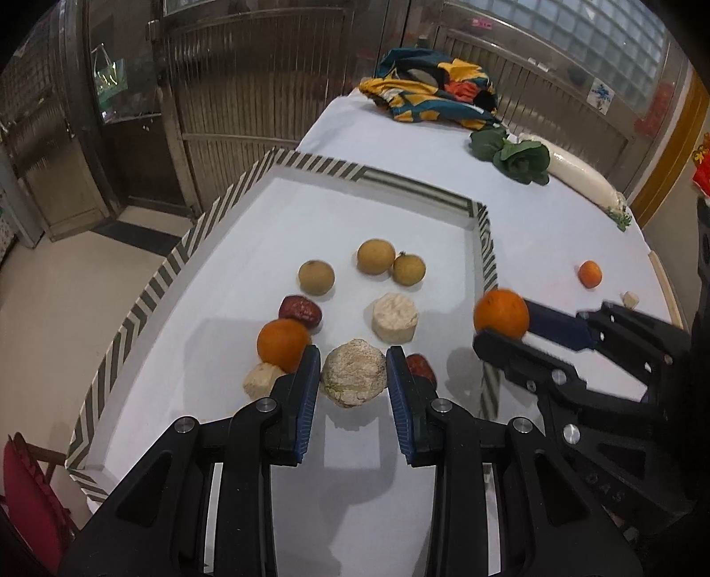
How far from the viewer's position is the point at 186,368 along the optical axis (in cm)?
14.9

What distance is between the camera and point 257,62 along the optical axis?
0.536 metres

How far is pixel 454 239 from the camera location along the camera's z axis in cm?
24.7

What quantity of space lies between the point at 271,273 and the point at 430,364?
0.132 m

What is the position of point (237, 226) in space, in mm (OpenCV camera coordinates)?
(-102, -56, 223)

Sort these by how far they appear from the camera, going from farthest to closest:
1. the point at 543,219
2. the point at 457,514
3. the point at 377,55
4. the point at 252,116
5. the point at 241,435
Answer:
the point at 252,116
the point at 377,55
the point at 543,219
the point at 241,435
the point at 457,514

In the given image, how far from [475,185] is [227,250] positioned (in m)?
0.310

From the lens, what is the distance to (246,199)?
0.755ft

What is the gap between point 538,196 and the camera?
13.65 inches

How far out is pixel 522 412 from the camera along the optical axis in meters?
0.159

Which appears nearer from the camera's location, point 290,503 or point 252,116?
point 290,503

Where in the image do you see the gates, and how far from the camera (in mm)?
(249,75), 570 mm

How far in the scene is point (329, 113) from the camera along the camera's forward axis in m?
0.426

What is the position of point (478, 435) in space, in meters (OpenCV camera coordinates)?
(0.035, 0.041, 0.063)

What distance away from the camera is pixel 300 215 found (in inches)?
9.43

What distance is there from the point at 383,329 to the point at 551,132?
0.764 metres

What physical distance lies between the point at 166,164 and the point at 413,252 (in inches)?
52.84

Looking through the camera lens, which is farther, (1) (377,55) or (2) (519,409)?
(1) (377,55)
